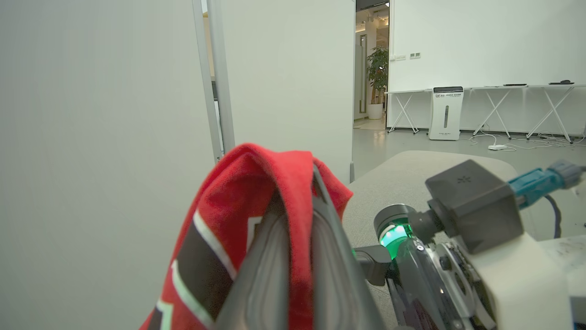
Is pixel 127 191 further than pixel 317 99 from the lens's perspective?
No

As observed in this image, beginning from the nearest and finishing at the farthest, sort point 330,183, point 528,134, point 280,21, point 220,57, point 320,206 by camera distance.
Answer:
point 320,206 < point 330,183 < point 220,57 < point 280,21 < point 528,134

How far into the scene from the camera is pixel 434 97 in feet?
9.86

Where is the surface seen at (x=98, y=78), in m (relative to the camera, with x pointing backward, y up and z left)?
(-0.466, 0.173, 0.419)

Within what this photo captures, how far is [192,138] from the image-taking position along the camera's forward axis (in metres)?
0.65

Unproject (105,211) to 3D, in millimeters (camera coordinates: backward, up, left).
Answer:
(-501, -123, 433)

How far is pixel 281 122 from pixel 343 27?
72.5 cm

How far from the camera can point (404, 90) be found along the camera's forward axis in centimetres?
355.5

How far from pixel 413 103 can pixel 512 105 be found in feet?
4.04

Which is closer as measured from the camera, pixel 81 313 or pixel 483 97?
pixel 81 313

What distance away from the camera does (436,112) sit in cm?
305.5

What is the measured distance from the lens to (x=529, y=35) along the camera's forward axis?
2500 mm

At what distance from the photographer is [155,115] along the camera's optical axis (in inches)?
22.36

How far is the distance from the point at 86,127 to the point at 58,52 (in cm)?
15.0

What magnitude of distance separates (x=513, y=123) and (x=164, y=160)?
4.08 meters

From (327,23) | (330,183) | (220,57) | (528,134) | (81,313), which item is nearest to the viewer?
(330,183)

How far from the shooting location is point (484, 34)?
2.77 metres

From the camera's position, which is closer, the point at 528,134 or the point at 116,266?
the point at 116,266

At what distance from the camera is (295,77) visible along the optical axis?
970 mm

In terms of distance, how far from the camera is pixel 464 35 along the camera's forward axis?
289.8cm

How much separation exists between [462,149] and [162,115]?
3.16 meters

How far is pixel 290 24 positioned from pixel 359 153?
209.9 cm

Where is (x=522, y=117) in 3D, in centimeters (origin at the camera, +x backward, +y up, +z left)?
(-283.3, 54.7, -302.7)
